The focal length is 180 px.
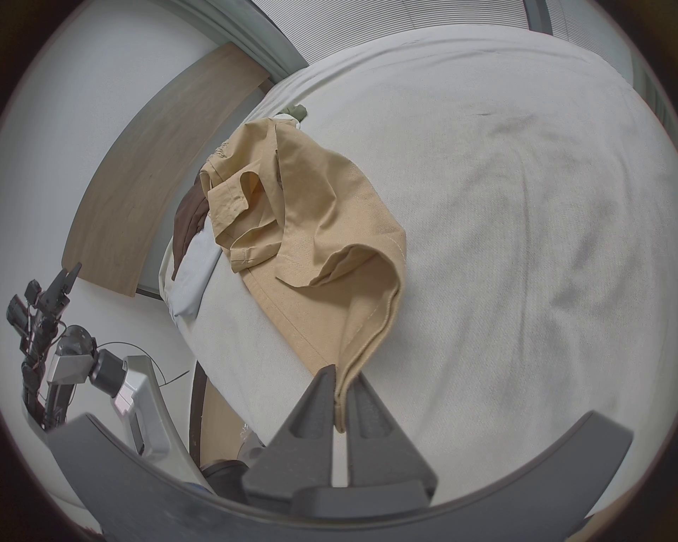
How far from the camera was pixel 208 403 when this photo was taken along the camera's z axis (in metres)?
0.864

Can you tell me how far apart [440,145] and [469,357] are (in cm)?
20.7

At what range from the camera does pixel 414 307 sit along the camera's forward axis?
0.134 m

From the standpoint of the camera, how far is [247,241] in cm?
21.0

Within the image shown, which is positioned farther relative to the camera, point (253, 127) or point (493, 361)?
point (253, 127)

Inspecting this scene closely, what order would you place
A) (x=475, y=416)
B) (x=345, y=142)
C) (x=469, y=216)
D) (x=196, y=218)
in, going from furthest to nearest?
1. (x=196, y=218)
2. (x=345, y=142)
3. (x=469, y=216)
4. (x=475, y=416)

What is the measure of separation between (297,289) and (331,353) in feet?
0.224

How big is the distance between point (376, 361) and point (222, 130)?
3.934 ft

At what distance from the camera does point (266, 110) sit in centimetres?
57.7

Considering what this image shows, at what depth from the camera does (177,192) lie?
62.6cm

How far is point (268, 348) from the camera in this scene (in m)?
0.193

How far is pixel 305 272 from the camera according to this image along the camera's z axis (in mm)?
166

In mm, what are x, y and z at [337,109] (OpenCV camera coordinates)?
(-2, -324, 294)

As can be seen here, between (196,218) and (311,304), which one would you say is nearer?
(311,304)

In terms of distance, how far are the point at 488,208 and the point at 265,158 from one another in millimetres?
230

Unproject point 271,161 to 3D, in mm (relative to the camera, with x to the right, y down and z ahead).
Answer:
(-74, -121, 176)

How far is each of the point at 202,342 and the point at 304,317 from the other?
0.882ft

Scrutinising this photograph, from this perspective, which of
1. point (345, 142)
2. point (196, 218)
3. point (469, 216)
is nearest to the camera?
point (469, 216)

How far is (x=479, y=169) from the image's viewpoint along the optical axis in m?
0.133

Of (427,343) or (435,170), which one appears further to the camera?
(435,170)

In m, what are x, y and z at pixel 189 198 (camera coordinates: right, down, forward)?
(-0.418, -0.204, 0.405)

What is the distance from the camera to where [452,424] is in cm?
9.1

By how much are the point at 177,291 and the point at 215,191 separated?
0.270 m
